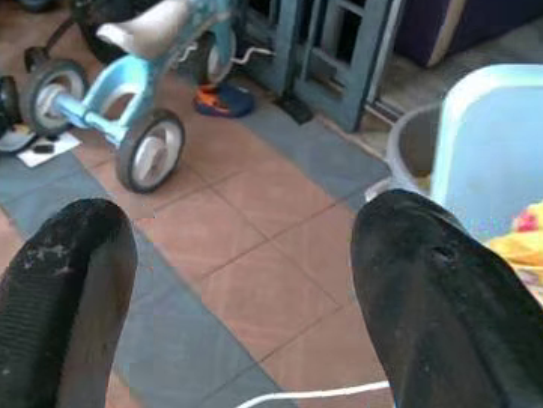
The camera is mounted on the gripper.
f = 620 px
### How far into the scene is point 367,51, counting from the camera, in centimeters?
129.1 cm

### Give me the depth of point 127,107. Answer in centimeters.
121.7 cm

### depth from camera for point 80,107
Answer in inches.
48.6 in

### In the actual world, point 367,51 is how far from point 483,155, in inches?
34.9 in

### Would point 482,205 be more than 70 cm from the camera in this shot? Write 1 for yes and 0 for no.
0

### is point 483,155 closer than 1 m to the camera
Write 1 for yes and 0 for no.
1

